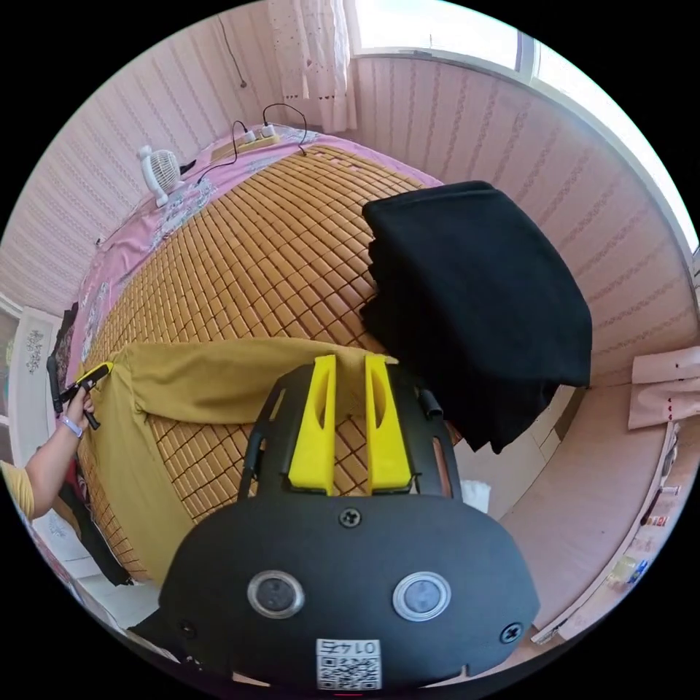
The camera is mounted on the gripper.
Q: Find the depth of the spot at (477,262).
A: 7.1 in.
Q: which one is more distant the spot at (485,349) or the spot at (502,200)
A: The spot at (502,200).
Q: In terms of distance from the camera, does the spot at (294,333) exceed the spot at (328,192)? Reply YES or NO.
A: NO.
Q: How much distance lies between the spot at (502,200) and the spot at (404,220), point to point?
A: 7.6 in.
